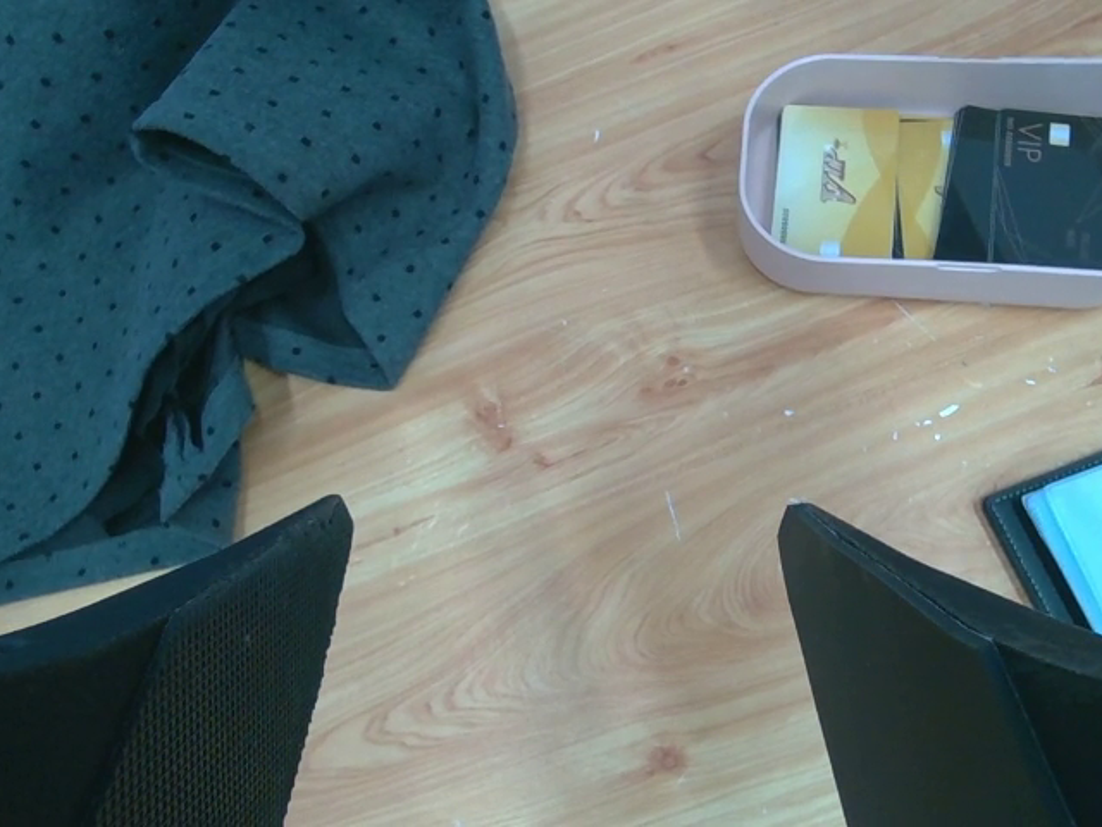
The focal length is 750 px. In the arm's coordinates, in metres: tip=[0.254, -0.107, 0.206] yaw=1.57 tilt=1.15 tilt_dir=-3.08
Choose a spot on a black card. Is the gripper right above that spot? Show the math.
Black card: pixel (1033, 188)
Where the gripper would land: (629, 580)
Error right in the image ≈ 0.186 m
Error up in the image ≈ 0.173 m
Image right, in the arm's axes = (cos(yaw), sin(yaw)) = (cos(1.57), sin(1.57)) = (0.001, 1.000)
Image up, in the arm's axes = (-sin(yaw), cos(yaw)) = (-1.000, 0.001)
Move = error right * image right + error up * image up = 0.186 * (0.001, 1.000) + 0.173 * (-1.000, 0.001) = (-0.173, 0.186) m
Goal = tip + move = (0.254, -0.107) + (-0.173, 0.186) = (0.081, 0.079) m
Distance to move = sqrt((-0.173)^2 + 0.186^2) = 0.254 m
Lined up (within 0.02 m)? 0.254 >= 0.02, so no
